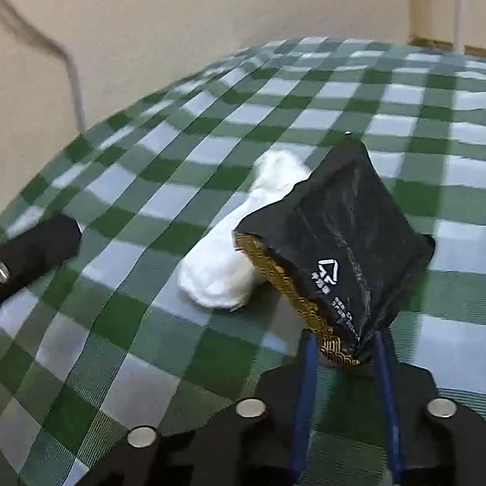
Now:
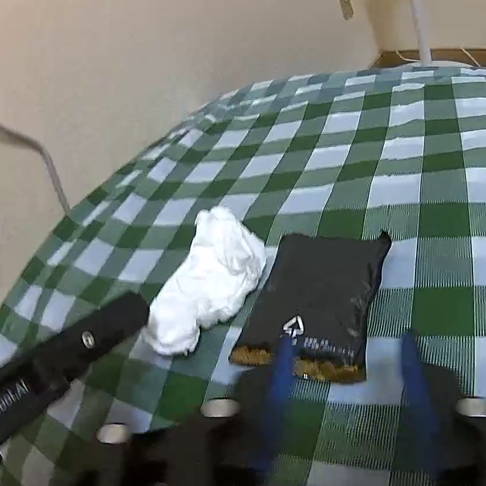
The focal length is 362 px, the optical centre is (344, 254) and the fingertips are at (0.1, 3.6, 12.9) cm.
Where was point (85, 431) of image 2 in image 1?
[87, 390]
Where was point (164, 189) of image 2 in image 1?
[200, 124]
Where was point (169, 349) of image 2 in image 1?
[212, 301]
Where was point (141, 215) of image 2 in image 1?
[171, 147]
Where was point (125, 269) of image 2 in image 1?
[150, 202]
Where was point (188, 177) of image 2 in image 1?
[229, 116]
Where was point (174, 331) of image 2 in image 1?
[221, 281]
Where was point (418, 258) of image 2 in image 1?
out of view
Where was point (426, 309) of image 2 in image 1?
out of view
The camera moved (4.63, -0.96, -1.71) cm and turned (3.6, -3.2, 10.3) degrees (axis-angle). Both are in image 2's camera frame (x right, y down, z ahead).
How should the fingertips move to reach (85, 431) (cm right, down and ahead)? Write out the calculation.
Same point in image 1: (87, 390)
Lens distortion: too large to triangulate
Depth ≈ 14.7 cm
Right of the camera ≈ -14.7 cm
Down from the camera ≈ 10.0 cm
Offset = (right, down, depth) − fingertips = (-14.7, 10.0, 14.7) − (0.1, 3.6, 12.9) = (-14.8, 6.4, 1.8) cm
Would the fingertips close on that exact spot? no
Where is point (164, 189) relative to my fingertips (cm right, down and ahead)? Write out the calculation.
Same point in image 1: (200, 124)
Lens distortion: too large to triangulate
Depth ≈ 30.5 cm
Right of the camera ≈ -16.9 cm
Down from the camera ≈ -6.1 cm
Offset = (right, down, depth) − fingertips = (-16.9, -6.1, 30.5) − (0.1, 3.6, 12.9) = (-17.0, -9.7, 17.6) cm
Would the fingertips close on that exact spot? no
